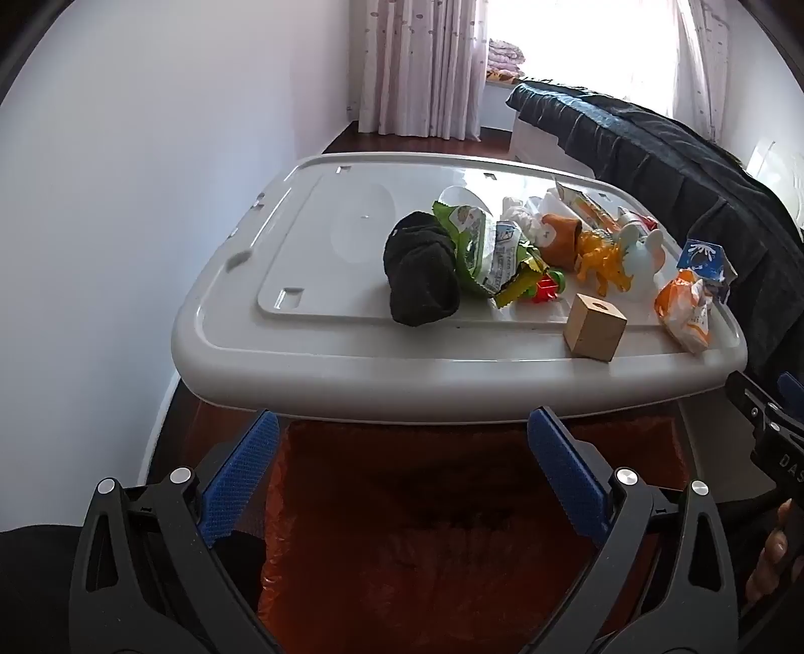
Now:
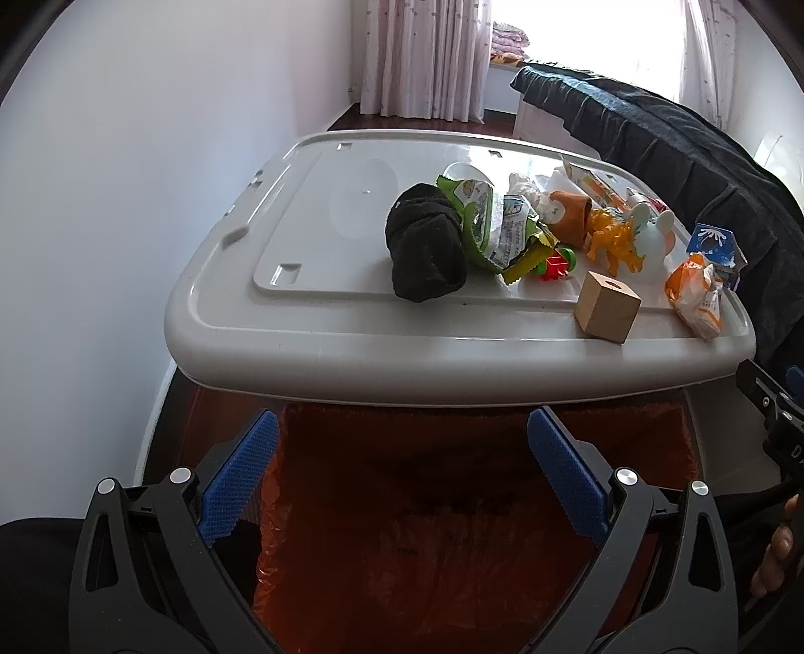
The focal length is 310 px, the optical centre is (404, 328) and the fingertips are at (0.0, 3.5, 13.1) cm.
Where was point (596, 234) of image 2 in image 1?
[585, 256]
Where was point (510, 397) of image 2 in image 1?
[504, 414]
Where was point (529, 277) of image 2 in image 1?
[521, 300]
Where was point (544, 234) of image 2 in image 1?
[534, 259]
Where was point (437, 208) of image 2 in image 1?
[432, 236]
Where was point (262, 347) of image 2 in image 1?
[268, 368]
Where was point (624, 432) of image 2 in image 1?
[617, 446]
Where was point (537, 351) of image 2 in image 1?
[529, 370]
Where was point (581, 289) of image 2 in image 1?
[570, 310]
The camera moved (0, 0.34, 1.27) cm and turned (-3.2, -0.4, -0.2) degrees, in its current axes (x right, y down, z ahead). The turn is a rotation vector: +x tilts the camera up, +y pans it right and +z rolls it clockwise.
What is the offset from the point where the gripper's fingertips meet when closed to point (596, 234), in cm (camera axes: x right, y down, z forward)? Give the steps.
In image 1: (585, 256)
Lens distortion: too large to triangulate
Depth by eye ≈ 22.7 cm
Right of the camera ≈ 17.0 cm
Down from the camera ≈ -8.3 cm
Offset = (right, down, depth) − fingertips = (17.0, -8.3, 22.7) − (0.0, 3.5, 13.1) = (17.0, -11.8, 9.6) cm
Would closing now pinch that exact spot? no
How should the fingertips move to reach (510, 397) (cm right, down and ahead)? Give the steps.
In image 1: (504, 414)
Lens distortion: small
Corrected for the turn = (504, 414) rotated by (3.2, 0.4, 0.2) degrees = (505, 396)
Disparity in x = 505 − 510 = -5 px, too small to triangulate
Depth by eye ≈ 17.2 cm
Right of the camera ≈ 6.2 cm
Down from the camera ≈ 4.1 cm
Offset = (right, down, depth) − fingertips = (6.2, 4.1, 17.2) − (0.0, 3.5, 13.1) = (6.2, 0.6, 4.1) cm
Would closing now pinch that exact spot? no
